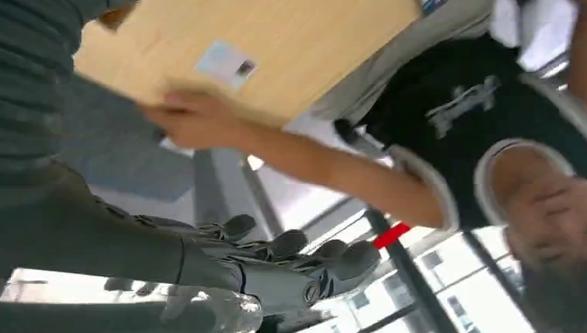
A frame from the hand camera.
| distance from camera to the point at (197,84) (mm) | 472 |
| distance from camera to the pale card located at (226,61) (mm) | 462 |
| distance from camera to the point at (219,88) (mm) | 495 |
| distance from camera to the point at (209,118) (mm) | 487 |
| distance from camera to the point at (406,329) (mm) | 3455 |
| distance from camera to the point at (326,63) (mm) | 552 |
